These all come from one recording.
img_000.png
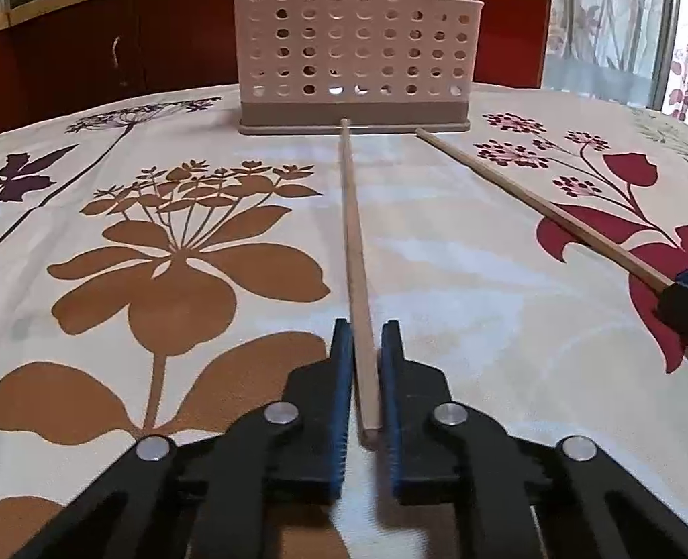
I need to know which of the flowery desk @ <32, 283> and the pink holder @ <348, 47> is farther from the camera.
pink holder
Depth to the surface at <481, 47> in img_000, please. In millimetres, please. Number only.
559
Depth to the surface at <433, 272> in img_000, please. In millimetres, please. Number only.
162
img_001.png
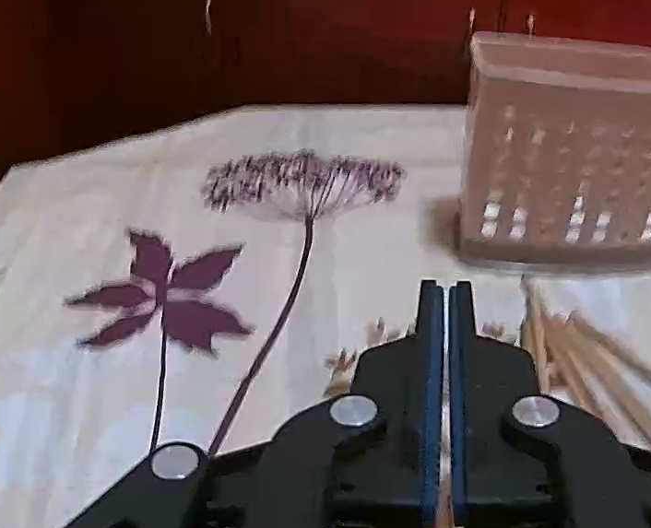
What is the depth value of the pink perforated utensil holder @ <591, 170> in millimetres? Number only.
312
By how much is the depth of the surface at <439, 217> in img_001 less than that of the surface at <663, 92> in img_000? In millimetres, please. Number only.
651
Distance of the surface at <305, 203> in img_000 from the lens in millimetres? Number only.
206
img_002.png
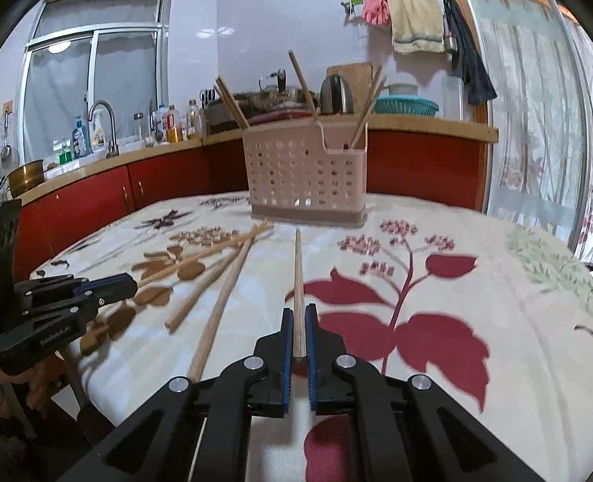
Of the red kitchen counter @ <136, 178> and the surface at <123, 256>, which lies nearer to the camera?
surface at <123, 256>
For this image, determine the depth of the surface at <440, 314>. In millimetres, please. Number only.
157
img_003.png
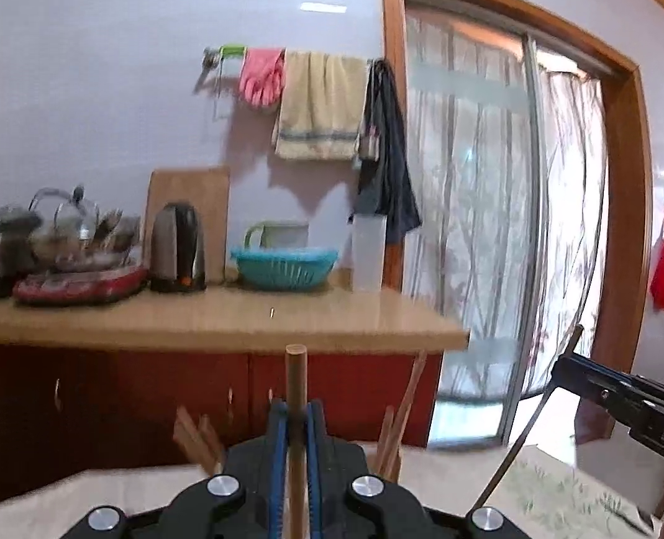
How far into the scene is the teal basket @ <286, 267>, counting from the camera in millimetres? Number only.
930
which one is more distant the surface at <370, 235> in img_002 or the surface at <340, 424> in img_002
surface at <370, 235> in img_002
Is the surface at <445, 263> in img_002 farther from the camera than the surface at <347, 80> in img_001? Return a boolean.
false
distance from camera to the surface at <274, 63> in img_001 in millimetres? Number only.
750
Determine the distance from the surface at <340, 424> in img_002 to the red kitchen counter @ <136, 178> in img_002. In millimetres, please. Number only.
1010
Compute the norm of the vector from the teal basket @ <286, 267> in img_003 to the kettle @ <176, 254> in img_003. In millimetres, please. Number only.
270
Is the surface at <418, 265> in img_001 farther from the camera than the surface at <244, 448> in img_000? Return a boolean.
true
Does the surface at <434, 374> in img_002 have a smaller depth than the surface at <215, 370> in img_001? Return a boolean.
true
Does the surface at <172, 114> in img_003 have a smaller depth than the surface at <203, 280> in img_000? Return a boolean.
false
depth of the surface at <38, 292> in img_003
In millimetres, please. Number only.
651
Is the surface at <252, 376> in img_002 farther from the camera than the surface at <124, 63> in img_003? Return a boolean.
false
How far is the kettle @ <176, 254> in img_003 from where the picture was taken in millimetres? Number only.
866
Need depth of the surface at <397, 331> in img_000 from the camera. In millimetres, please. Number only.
120
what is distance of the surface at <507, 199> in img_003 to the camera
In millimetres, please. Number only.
1518
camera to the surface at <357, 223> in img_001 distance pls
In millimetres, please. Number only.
420
